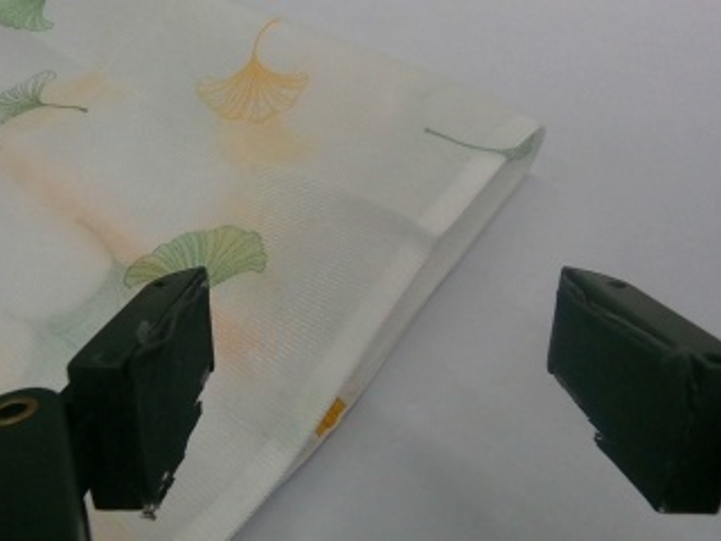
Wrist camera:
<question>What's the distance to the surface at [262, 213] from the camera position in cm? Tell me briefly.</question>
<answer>The surface at [262, 213] sits about 20.1 cm away.</answer>
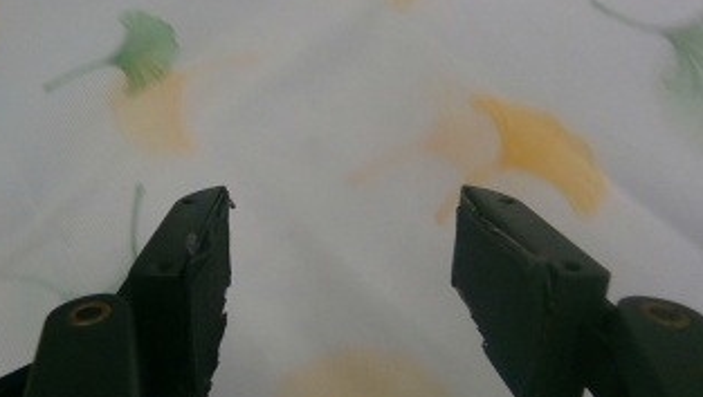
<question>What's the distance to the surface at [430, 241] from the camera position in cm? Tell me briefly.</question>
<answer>The surface at [430, 241] sits about 16.9 cm away.</answer>
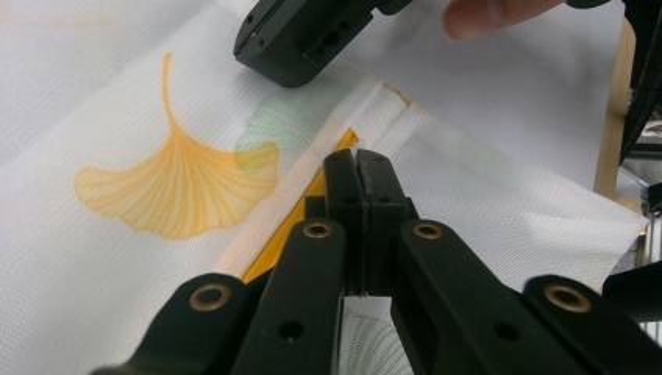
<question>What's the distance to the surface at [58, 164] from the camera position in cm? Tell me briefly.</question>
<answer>The surface at [58, 164] sits about 8.8 cm away.</answer>
